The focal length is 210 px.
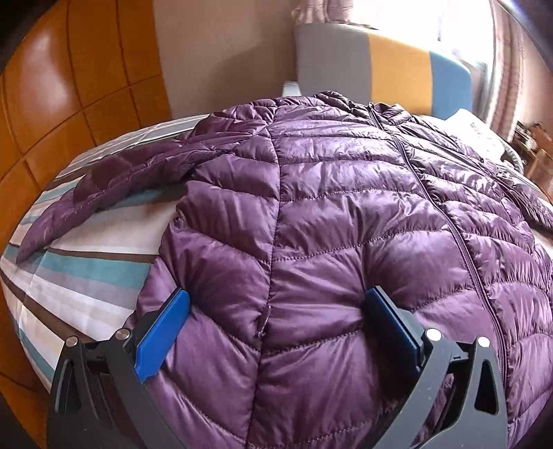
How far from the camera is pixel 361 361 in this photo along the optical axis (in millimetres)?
82

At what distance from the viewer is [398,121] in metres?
0.255

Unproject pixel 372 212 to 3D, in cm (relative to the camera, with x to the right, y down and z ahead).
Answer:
(6.5, -1.2, 13.4)

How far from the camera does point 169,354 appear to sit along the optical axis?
8.6cm

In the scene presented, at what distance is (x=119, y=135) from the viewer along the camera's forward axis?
831 millimetres

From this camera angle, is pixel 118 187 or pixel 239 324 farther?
pixel 118 187

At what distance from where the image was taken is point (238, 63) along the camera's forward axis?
39.40 inches

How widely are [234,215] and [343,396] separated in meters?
0.124

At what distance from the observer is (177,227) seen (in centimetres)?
14.1

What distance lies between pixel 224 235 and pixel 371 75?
3.519 feet

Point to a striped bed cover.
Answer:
(86, 272)

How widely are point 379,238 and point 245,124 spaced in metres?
0.201

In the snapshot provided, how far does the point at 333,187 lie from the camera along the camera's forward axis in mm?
152

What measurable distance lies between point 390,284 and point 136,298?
0.173 metres

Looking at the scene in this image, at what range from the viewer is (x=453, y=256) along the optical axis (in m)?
0.105

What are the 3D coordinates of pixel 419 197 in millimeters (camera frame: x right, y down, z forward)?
(117, -26, 143)

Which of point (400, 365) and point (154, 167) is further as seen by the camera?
point (154, 167)

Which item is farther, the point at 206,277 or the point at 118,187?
the point at 118,187
